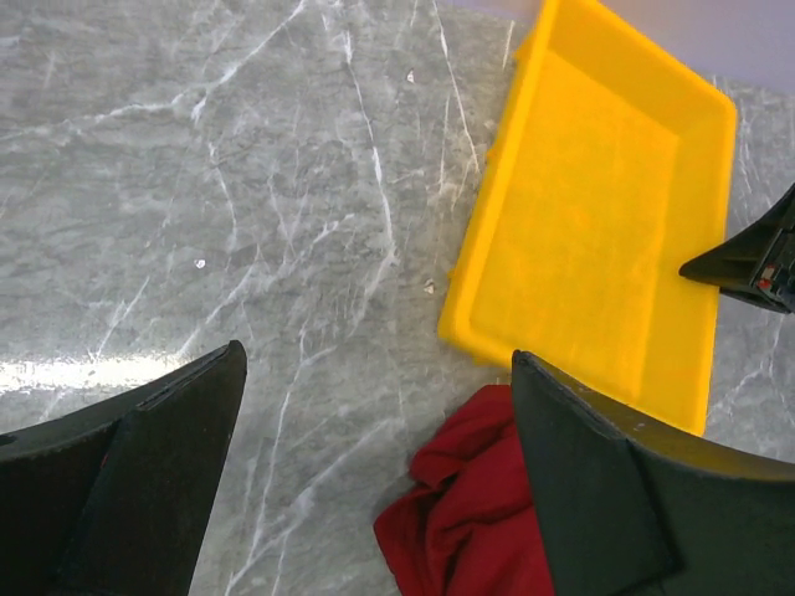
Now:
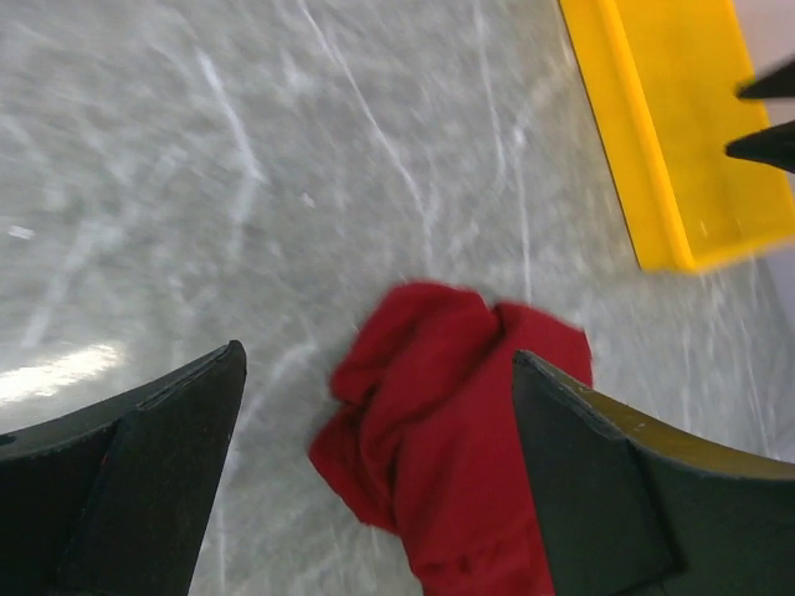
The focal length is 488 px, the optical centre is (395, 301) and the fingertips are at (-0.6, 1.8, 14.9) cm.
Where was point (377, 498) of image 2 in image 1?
[428, 588]
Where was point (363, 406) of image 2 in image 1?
[438, 493]
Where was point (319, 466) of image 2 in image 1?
[381, 539]
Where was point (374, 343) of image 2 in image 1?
[461, 436]
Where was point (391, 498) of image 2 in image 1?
[443, 593]
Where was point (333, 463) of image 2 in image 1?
[394, 541]
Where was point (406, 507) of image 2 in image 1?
out of view
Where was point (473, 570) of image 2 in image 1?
out of view
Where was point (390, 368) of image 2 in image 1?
[472, 463]
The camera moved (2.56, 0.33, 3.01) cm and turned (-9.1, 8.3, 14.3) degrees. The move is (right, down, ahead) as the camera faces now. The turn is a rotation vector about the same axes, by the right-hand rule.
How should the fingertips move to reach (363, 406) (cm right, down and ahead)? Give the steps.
In image 1: (438, 493)
Lens distortion: small
With the camera's turn undone = (438, 493) rotated by (9.1, -8.3, -14.3) degrees = (402, 401)
Disparity in x = 402 - 363 = 39 px
Pixels from centre = 402 - 395 = 7 px
Depth = (focal length · move right - pixels from centre · move ahead) / disparity = (488 · 2.56 - 7 · 3.01) / 39 = (1249.28 - 21.07) / 39 = 1228.21 / 39 = 31.5 cm
Right of the camera = (x - centre x) · depth / focal length = (363 - 395) · 31.5 / 488 = -2.1 cm
Down from the camera = (y - centre y) · depth / focal length = (406 - 301) · 31.5 / 488 = 6.8 cm
From the fingertips = (right, down, depth) - fingertips = (-2.1, 6.8, 31.5) - (-0.6, 1.8, 14.9) = (-1.5, 5.0, 16.6) cm
Between the fingers? no
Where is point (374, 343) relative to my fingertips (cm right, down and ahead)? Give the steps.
In image 1: (461, 436)
Lens distortion: small
With the camera's turn undone = (461, 436) rotated by (9.1, -8.3, -14.3) degrees = (410, 344)
Disparity in x = 410 - 374 = 36 px
Pixels from centre = 410 - 395 = 15 px
Depth = (focal length · move right - pixels from centre · move ahead) / disparity = (488 · 2.56 - 15 · 3.01) / 36 = (1249.28 - 45.15) / 36 = 1204.13 / 36 = 33.4 cm
Right of the camera = (x - centre x) · depth / focal length = (374 - 395) · 33.4 / 488 = -1.4 cm
Down from the camera = (y - centre y) · depth / focal length = (343 - 301) · 33.4 / 488 = 2.9 cm
From the fingertips = (right, down, depth) - fingertips = (-1.4, 2.9, 33.4) - (-0.6, 1.8, 14.9) = (-0.8, 1.1, 18.5) cm
Between the fingers? no
